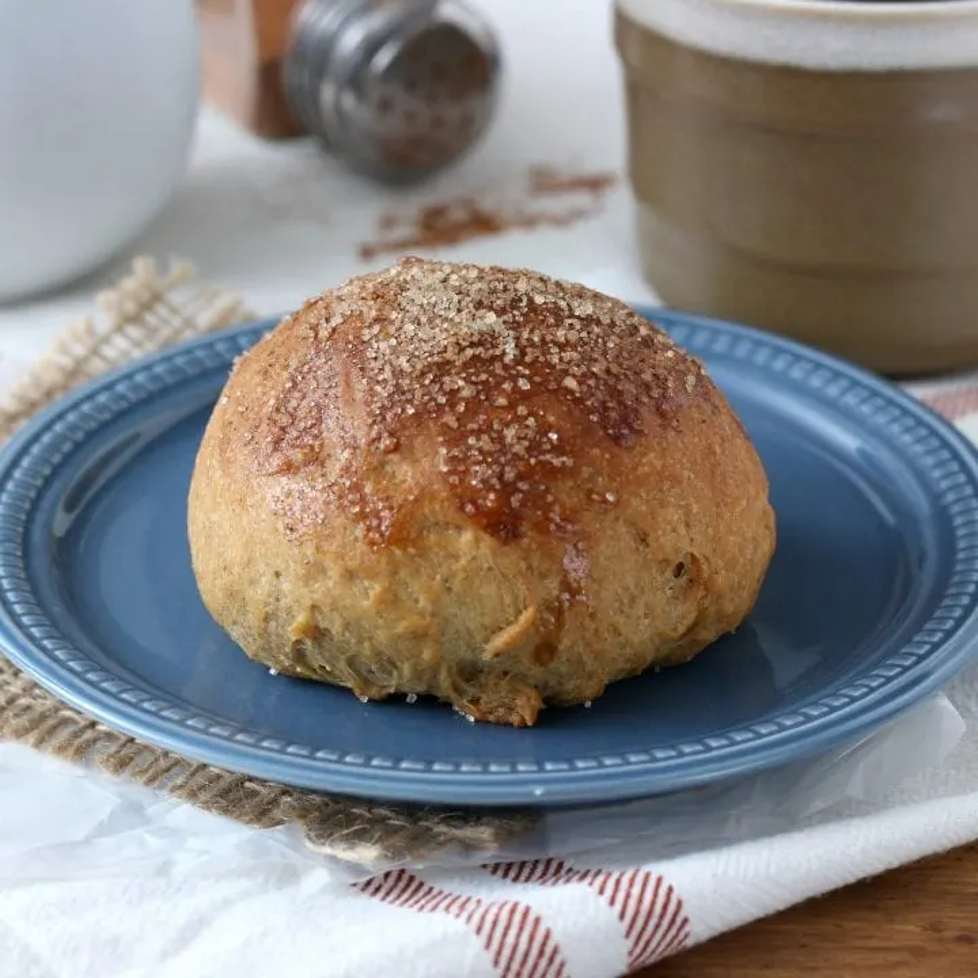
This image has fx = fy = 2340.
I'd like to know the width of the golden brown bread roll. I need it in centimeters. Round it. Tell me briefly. Approximately 9 cm.
